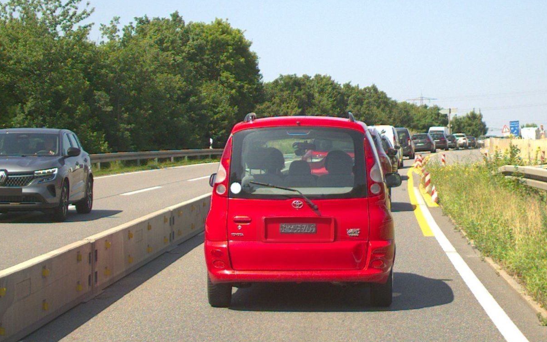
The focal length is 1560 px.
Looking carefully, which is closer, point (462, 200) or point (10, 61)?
point (462, 200)

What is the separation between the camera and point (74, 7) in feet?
206

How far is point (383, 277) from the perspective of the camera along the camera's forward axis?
12.8m

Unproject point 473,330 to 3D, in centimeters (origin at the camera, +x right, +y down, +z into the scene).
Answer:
(153, 121, 1190)

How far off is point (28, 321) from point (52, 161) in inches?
655

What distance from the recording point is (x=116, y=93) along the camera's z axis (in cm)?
7413

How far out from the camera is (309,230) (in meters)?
12.9

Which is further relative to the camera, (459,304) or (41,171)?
(41,171)

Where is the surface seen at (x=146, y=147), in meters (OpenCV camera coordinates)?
(-6.31, -1.13, 77.68)

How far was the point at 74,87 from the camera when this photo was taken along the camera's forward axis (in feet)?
220

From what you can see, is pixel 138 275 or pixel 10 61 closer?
pixel 138 275

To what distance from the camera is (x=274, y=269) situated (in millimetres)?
12868

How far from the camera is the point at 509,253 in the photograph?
57.5ft

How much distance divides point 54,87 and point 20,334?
54440 millimetres

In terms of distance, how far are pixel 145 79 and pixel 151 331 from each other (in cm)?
6858

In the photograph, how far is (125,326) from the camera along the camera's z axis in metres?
12.4

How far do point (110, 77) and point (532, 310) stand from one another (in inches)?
2544

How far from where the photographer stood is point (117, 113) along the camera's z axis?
76.0 m

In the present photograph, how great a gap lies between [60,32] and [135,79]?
1470cm

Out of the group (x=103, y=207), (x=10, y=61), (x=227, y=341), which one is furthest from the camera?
(x=10, y=61)

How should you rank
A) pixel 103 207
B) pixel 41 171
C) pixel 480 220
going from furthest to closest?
pixel 103 207 → pixel 41 171 → pixel 480 220

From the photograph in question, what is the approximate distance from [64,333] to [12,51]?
49908mm

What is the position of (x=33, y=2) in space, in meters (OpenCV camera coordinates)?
(-9.78, -6.83, 63.99)
